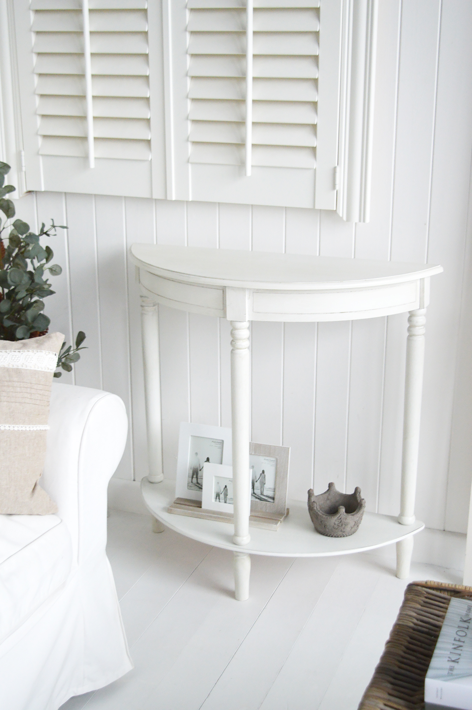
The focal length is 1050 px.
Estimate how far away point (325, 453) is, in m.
2.86
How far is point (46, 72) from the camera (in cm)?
282.1
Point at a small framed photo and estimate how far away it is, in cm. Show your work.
Location: (199, 455)
Endpoints: (180, 497), (213, 426)
Apparent size = sqrt((213 - 180)**2 + (497 - 426)**2) = 78 px
True size ~ 20.7 cm
Distance = focal length * true size / apparent size = 1050 * 20.7 / 78 = 278.7 cm
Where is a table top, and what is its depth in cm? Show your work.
Location: (272, 269)
Endpoints: (132, 260), (441, 271)
Apparent size = sqrt((441 - 132)**2 + (271 - 260)**2) = 309 px
True size ~ 73.9 cm
Distance = focal length * true size / apparent size = 1050 * 73.9 / 309 = 251.1 cm
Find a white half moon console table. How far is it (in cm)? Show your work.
Location: (278, 301)
Endpoints: (258, 253), (309, 554)
Apparent size = sqrt((309 - 258)**2 + (554 - 253)**2) = 305 px
True size ~ 73.9 cm
Distance = focal length * true size / apparent size = 1050 * 73.9 / 305 = 254.4 cm
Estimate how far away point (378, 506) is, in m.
2.84
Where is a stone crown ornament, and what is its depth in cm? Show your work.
Location: (335, 511)
Endpoints: (308, 509), (362, 514)
Apparent size = sqrt((362 - 308)**2 + (514 - 509)**2) = 54 px
True size ~ 13.8 cm
Distance = focal length * true size / apparent size = 1050 * 13.8 / 54 = 268.3 cm
